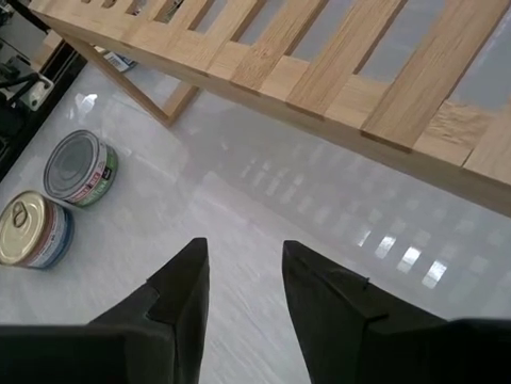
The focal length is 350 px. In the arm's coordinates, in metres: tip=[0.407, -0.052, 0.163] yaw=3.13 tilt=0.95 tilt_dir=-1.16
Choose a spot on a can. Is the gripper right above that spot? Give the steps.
Can: at (82, 166)
Going straight down, the gripper lands at: (348, 314)
Error right in the picture ~ -0.245 m
Error up in the picture ~ 0.166 m
Picture right, in the arm's axes = (cos(yaw), sin(yaw)) = (cos(3.13), sin(3.13)) = (-1.000, 0.012)
Picture up, in the arm's axes = (-sin(yaw), cos(yaw)) = (-0.012, -1.000)
Move = error right * picture right + error up * picture up = -0.245 * (-1.000, 0.012) + 0.166 * (-0.012, -1.000) = (0.243, -0.169) m
Goal = tip + move = (0.407, -0.052) + (0.243, -0.169) = (0.650, -0.221) m
Length of the move = sqrt(0.243**2 + (-0.169)**2) = 0.296 m
Lined up (within 0.02 m)? 0.296 >= 0.02, so no
